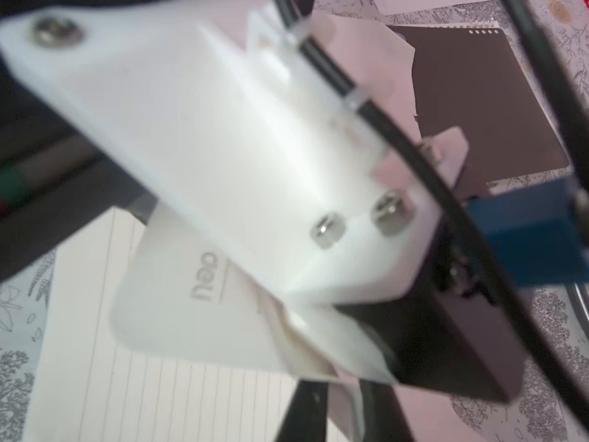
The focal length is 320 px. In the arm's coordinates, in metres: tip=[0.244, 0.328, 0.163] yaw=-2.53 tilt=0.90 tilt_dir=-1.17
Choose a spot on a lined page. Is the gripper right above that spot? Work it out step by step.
Lined page: at (131, 414)
Spot straight below the gripper: (343, 374)
Gap right in the image ≈ -0.096 m
Gap up in the image ≈ -0.031 m
Image right, in the arm's axes = (cos(yaw), sin(yaw)) = (cos(-2.53), sin(-2.53)) = (-0.819, -0.574)
Image up, in the arm's axes = (-sin(yaw), cos(yaw)) = (0.574, -0.819)
Move = gap right * image right + gap up * image up = -0.096 * (-0.819, -0.574) + (-0.031) * (0.574, -0.819) = (0.061, 0.080) m
New position = tip + move = (0.244, 0.328) + (0.061, 0.080) = (0.305, 0.408) m
Distance to move = sqrt(0.061^2 + 0.080^2) = 0.101 m
Lined up (within 0.02 m)? 0.101 >= 0.02, so no
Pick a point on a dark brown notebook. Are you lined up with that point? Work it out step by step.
Dark brown notebook: at (471, 87)
Spot straight below the gripper: (343, 374)
Gap right in the image ≈ 0.196 m
Gap up in the image ≈ 0.271 m
Image right, in the arm's axes = (cos(yaw), sin(yaw)) = (cos(-2.53), sin(-2.53)) = (-0.819, -0.574)
Image up, in the arm's axes = (-sin(yaw), cos(yaw)) = (0.574, -0.819)
Move = gap right * image right + gap up * image up = 0.196 * (-0.819, -0.574) + 0.271 * (0.574, -0.819) = (-0.005, -0.334) m
New position = tip + move = (0.244, 0.328) + (-0.005, -0.334) = (0.239, -0.006) m
Distance to move = sqrt((-0.005)^2 + (-0.334)^2) = 0.334 m
Lined up (within 0.02 m)? 0.334 >= 0.02, so no
